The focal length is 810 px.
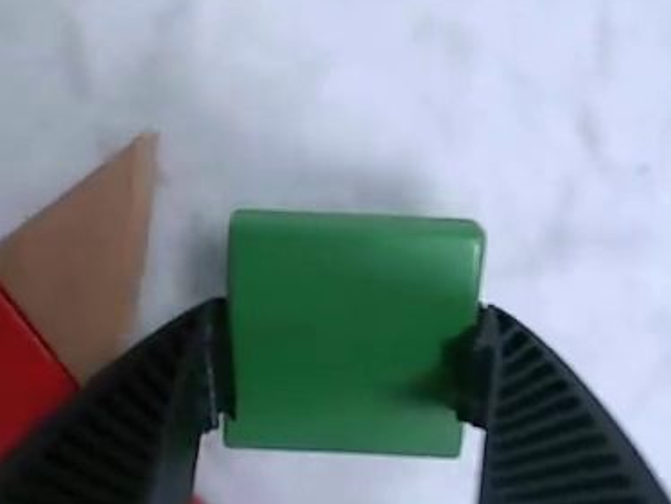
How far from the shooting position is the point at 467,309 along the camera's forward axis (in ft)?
0.378

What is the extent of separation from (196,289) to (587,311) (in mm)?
62

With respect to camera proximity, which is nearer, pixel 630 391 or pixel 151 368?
pixel 151 368

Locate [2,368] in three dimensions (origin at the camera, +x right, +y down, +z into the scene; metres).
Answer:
(-0.054, 0.019, 0.130)

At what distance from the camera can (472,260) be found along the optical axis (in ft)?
0.369

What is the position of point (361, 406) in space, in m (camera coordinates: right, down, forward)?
(0.004, 0.022, 0.121)

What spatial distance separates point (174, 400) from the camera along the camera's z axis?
0.340 feet

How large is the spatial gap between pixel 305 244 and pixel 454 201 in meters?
0.028

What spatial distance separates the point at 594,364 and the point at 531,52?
51mm

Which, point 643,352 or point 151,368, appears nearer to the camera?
point 151,368

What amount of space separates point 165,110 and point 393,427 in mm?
59

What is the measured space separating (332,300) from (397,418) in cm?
2.1

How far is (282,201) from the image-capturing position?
12.8cm

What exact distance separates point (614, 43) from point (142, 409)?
0.273 feet

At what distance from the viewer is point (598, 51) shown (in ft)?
0.393

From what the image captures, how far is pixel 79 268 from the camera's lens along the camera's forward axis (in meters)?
0.124

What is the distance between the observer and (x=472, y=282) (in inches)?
4.48

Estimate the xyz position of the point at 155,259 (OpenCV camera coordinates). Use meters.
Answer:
(-0.029, 0.001, 0.131)

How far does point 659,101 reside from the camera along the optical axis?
12.2 centimetres

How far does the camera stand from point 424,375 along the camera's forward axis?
0.119 m
